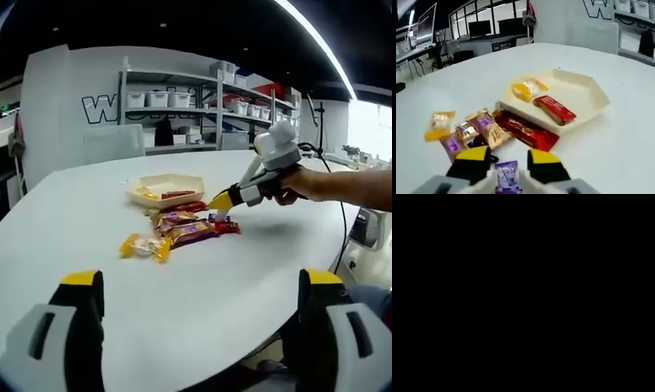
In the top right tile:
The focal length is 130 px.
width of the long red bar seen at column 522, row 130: 2.9 centimetres
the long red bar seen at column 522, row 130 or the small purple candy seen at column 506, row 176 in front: the small purple candy
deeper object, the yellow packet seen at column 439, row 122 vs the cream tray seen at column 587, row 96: the cream tray
